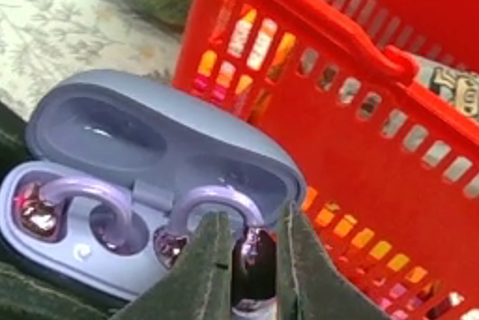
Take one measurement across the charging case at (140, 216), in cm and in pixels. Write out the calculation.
Actual size ≈ 4.5 cm
Endpoints: (103, 302), (192, 98)
Apparent size = √((192 − 103)² + (302 − 98)²) = 223 px
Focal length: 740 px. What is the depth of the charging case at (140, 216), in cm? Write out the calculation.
Depth = focal length × actual size ÷ apparent size = 740 × 4.5 ÷ 223 = 14.9 cm
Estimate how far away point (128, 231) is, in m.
0.149
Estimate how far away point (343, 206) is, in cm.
50.7
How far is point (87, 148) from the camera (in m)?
0.154
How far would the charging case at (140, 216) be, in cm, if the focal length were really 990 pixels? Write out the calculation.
Depth = focal length × actual size ÷ apparent size = 990 × 4.5 ÷ 223 = 20.0 cm
